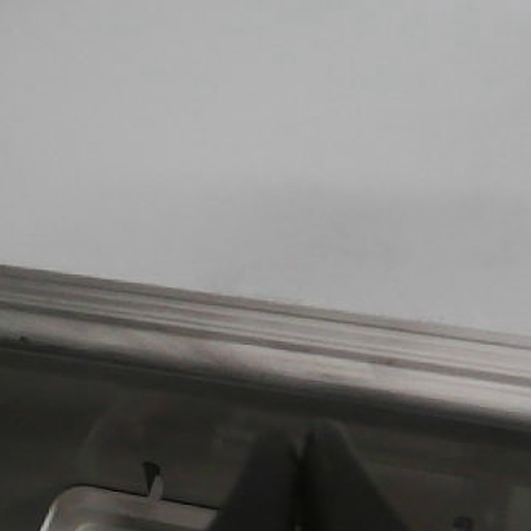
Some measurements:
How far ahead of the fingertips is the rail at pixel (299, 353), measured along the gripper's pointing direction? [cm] 7.2 centimetres
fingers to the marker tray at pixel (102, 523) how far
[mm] 234 millimetres
